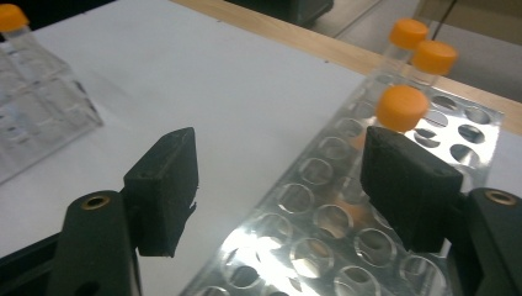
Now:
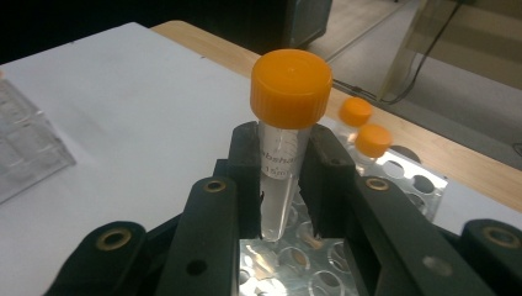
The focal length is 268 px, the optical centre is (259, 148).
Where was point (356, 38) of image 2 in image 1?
[364, 12]
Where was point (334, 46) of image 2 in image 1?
[342, 21]
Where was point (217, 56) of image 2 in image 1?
[232, 21]
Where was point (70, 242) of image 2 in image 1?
hidden
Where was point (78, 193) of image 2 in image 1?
[108, 152]
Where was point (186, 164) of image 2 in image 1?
[215, 121]
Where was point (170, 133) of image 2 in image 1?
[195, 93]
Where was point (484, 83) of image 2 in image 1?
[502, 50]
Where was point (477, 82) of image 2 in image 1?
[494, 50]
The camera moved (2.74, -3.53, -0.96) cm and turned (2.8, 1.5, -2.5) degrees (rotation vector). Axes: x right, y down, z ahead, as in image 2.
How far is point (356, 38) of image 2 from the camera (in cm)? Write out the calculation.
Same point in image 1: (364, 12)
Lens distortion: small
Corrected for the turn = (364, 12) rotated by (-2.8, -1.5, 2.5) degrees = (359, 34)
Shift in y = 34 - 38 = -4 px, too small to triangulate
Depth by eye ≈ 217.7 cm
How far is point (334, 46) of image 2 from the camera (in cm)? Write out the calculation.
Same point in image 1: (342, 21)
Lens distortion: small
Corrected for the turn = (342, 21) rotated by (-2.8, -1.5, 2.5) degrees = (338, 41)
Shift in y = 41 - 46 = -5 px, too small to triangulate
Depth by eye ≈ 204.9 cm
